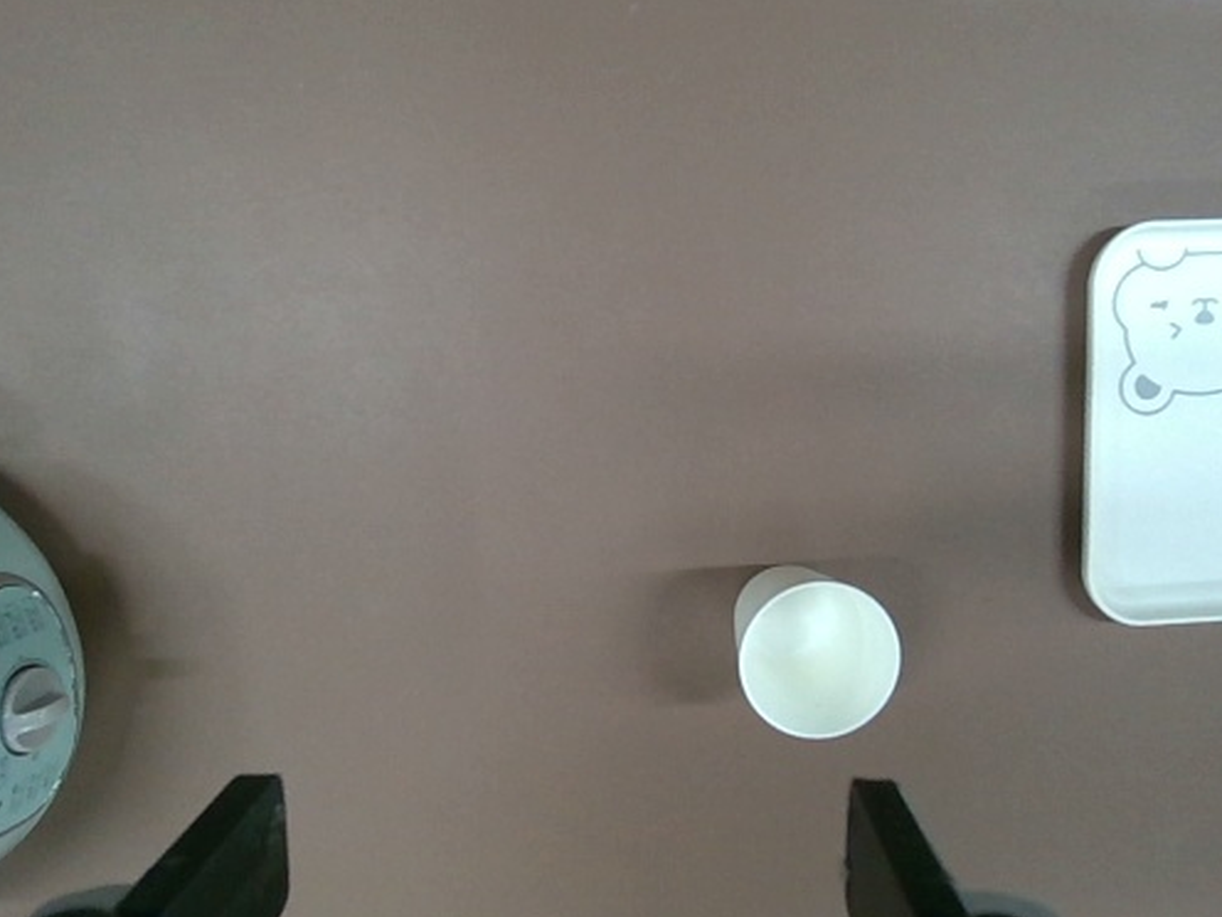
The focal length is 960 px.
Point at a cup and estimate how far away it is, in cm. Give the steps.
Pixel: (819, 642)
Edges: (817, 573), (817, 738)
Size in the image = 738 - 573 = 165 px
Actual size ≈ 8.0 cm
Distance = focal length * actual size / size in the image = 960 * 8.0 / 165 = 46.5 cm
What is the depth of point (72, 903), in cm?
11.5
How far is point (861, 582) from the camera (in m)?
0.53
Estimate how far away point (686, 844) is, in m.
0.55
